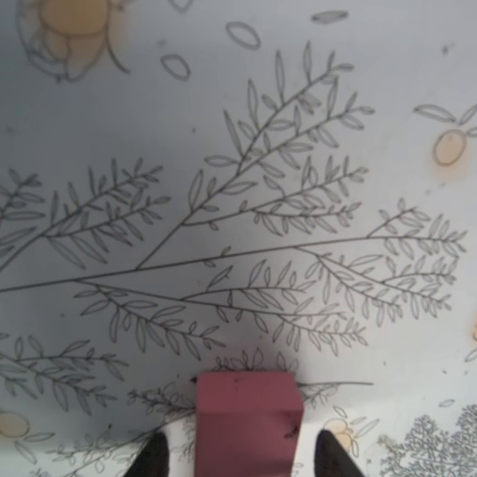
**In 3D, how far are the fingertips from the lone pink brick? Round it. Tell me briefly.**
1 centimetre from the fingertips.

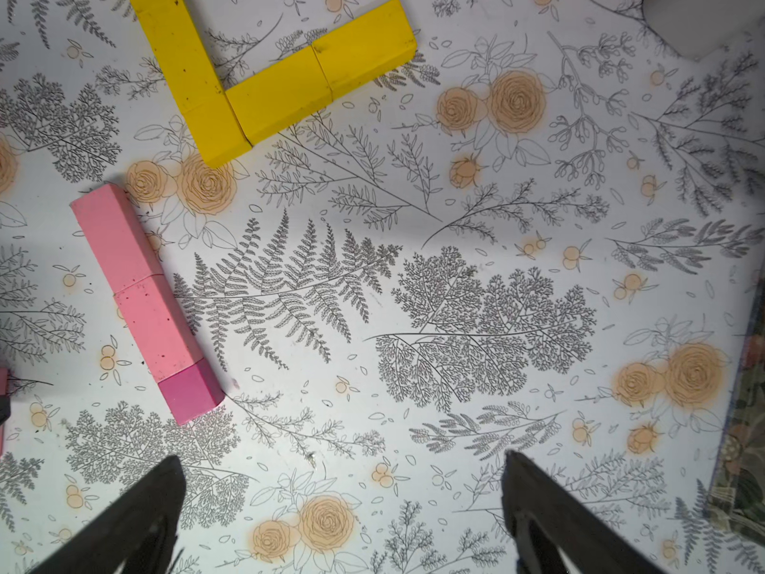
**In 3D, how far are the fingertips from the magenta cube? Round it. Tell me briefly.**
15 centimetres from the fingertips.

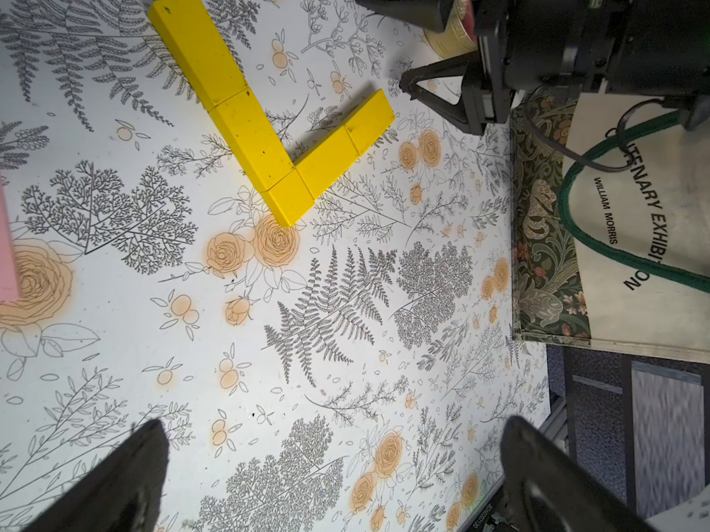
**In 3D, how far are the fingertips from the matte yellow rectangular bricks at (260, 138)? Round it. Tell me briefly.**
19 centimetres from the fingertips.

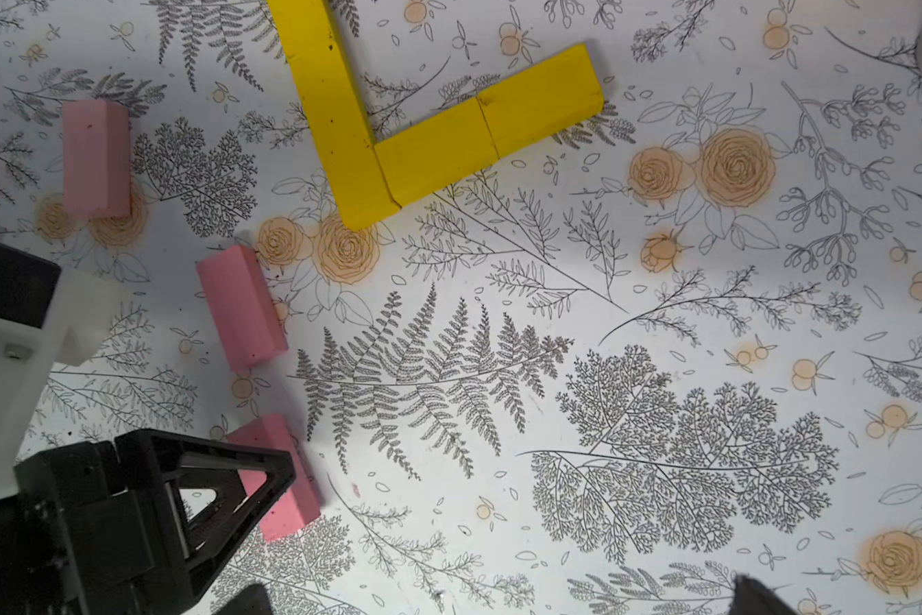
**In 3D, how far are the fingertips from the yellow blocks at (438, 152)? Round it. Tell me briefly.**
21 centimetres from the fingertips.

